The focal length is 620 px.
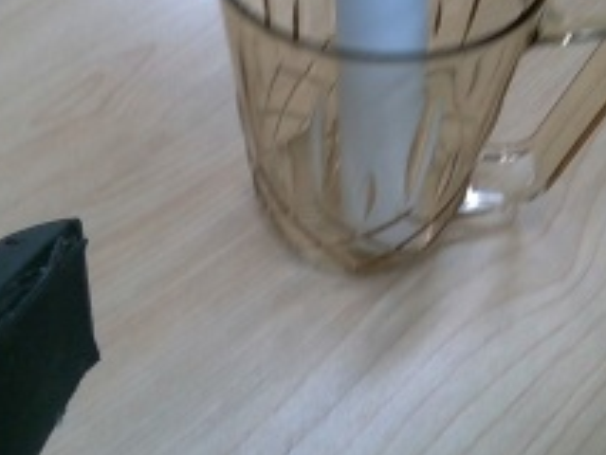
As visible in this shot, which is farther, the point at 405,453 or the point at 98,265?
the point at 98,265

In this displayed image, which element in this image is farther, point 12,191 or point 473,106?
point 12,191

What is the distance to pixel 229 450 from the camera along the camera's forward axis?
179mm

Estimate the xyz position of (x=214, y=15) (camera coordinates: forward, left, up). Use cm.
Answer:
(27.2, 4.0, 9.5)

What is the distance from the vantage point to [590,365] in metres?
0.191

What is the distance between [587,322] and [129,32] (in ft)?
0.703

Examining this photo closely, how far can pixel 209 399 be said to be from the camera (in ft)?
0.612

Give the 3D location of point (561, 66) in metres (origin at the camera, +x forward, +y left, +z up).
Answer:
(0.252, -0.106, 0.066)

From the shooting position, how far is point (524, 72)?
0.827 feet

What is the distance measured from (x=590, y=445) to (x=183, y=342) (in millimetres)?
124

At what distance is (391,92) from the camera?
139mm

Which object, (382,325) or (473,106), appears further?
(382,325)

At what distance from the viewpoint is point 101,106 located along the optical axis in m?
0.246

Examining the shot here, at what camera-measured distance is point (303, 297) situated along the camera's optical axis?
20.3 cm

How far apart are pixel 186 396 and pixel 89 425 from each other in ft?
0.097

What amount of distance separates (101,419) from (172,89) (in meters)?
0.132

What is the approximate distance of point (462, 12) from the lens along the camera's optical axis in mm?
180

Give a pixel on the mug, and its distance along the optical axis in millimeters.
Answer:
[382, 83], 136 millimeters
